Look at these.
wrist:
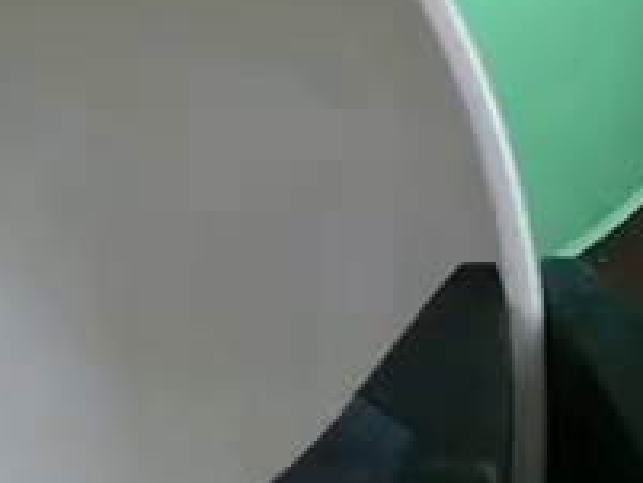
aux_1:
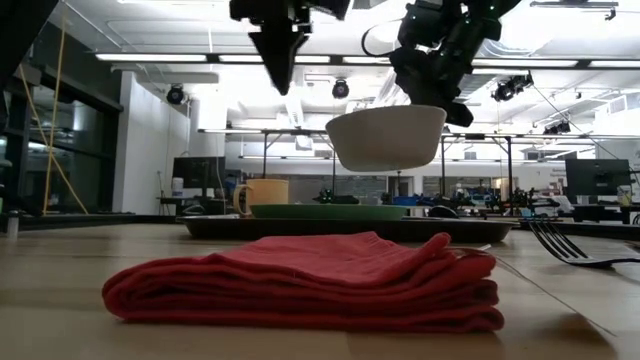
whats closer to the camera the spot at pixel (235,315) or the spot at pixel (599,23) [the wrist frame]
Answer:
spot at pixel (235,315)
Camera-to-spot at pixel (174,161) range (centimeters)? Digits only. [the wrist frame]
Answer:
18.0
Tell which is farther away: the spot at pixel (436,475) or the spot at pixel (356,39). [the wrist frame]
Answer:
spot at pixel (356,39)
